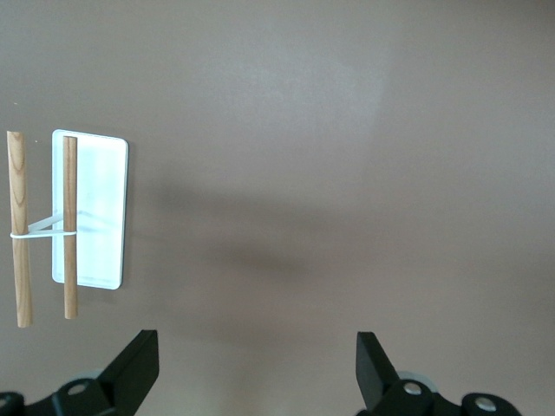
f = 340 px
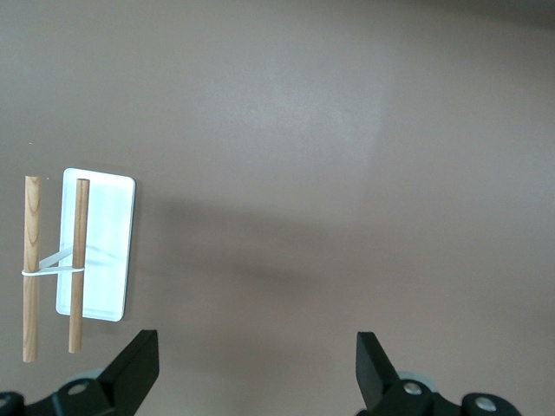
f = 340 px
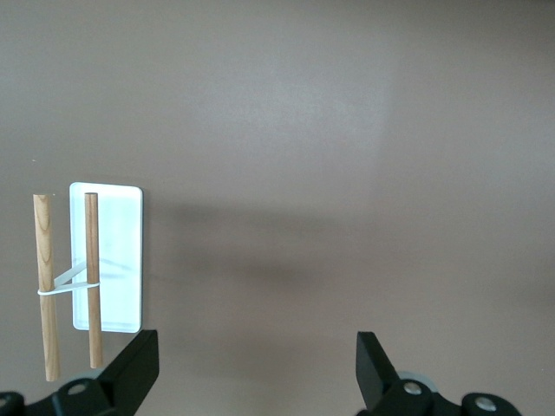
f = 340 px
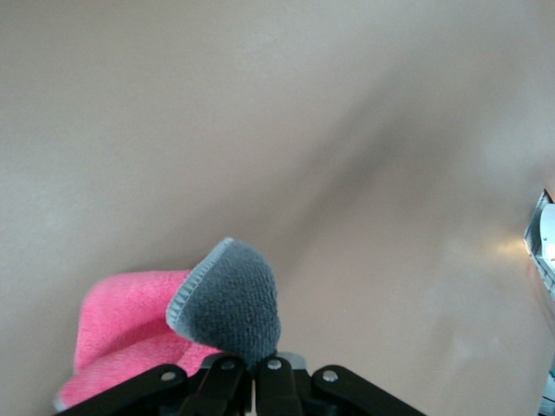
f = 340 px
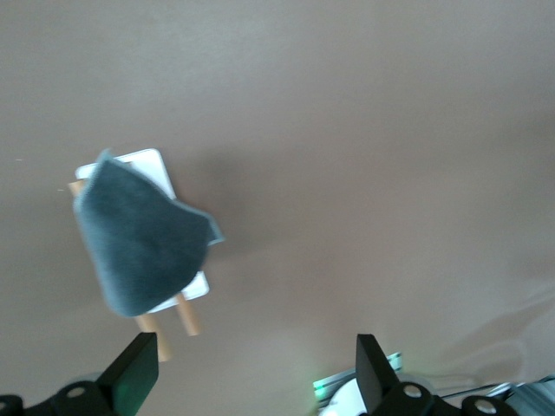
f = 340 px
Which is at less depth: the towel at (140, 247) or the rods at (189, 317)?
The towel.
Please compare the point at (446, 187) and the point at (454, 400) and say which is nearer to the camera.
The point at (446, 187).
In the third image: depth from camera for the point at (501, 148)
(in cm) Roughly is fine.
52 centimeters.
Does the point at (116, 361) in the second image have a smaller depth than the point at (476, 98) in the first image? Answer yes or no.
Yes.
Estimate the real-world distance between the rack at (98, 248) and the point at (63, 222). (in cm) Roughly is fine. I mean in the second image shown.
7 centimeters.
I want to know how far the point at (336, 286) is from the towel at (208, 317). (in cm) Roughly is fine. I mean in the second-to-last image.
36 centimeters.
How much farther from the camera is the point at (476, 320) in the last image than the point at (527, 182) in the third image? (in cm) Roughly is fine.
21 centimeters.
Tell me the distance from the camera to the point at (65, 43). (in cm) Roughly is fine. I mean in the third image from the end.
48 centimeters.
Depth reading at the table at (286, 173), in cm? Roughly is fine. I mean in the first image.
51 centimeters.
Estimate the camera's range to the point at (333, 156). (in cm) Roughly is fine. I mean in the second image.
52 centimeters.
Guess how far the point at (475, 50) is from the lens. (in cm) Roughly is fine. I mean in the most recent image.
55 centimeters.
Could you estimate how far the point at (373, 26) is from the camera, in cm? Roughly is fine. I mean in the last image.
49 centimeters.
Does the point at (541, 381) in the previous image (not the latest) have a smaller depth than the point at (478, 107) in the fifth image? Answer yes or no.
No.
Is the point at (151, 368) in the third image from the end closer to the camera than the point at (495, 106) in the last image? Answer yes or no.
Yes.
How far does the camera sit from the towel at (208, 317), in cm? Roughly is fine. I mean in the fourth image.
13 centimeters.
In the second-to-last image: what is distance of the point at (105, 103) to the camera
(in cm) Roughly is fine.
34 centimeters.
